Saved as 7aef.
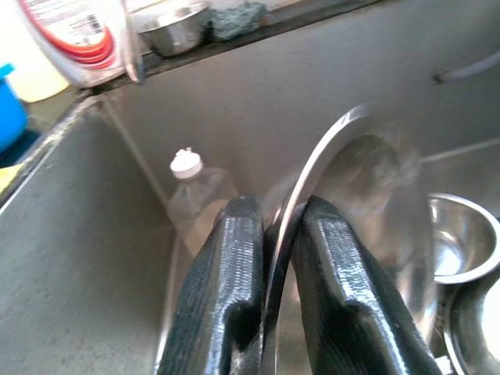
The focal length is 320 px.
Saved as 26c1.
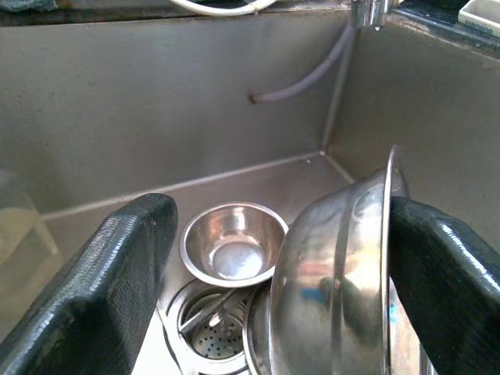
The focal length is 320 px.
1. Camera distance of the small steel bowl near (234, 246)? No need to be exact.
~0.37 meters
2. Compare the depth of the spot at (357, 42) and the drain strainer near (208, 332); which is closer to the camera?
the drain strainer near (208, 332)
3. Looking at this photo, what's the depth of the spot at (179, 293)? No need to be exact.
~0.34 meters
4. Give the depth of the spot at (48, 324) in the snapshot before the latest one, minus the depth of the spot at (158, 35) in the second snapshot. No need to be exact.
-0.10 meters
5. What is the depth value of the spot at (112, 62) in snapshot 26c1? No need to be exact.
~0.31 meters
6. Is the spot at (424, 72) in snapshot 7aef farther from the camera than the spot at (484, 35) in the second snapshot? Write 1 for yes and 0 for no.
1
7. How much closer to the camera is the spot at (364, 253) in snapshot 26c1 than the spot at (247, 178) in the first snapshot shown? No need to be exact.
0.35 meters
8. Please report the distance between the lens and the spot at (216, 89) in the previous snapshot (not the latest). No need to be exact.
~0.35 meters
